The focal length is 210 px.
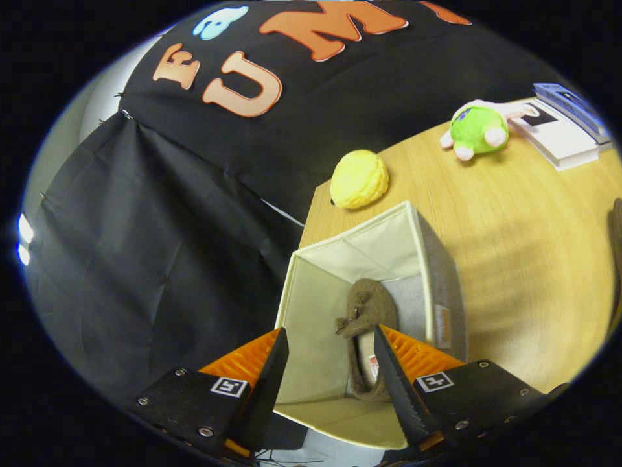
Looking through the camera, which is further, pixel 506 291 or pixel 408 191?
pixel 408 191

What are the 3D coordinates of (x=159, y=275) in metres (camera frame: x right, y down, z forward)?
(-0.607, 0.179, 0.673)

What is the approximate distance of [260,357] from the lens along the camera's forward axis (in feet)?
0.33

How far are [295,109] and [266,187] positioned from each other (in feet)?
1.64

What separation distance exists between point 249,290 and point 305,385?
0.68m

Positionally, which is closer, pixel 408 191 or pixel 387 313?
pixel 387 313

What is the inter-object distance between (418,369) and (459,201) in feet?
1.19

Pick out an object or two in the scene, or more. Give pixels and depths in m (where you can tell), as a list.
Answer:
- storage box [426,259]: 0.150 m
- yellow plush ball [359,179]: 0.450 m
- wooden table [523,246]

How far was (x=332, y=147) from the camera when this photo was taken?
0.75 metres

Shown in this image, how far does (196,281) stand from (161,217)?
342mm

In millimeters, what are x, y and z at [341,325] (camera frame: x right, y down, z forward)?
(46, 165, 303)

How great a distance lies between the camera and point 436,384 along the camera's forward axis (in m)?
0.05

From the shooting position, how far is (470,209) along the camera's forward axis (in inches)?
11.70

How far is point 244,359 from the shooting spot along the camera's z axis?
0.311 ft

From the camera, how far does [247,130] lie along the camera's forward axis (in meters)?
0.75

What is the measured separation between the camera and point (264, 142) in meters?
0.80

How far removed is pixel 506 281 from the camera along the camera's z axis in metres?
0.19

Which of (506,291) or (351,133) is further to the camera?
(351,133)
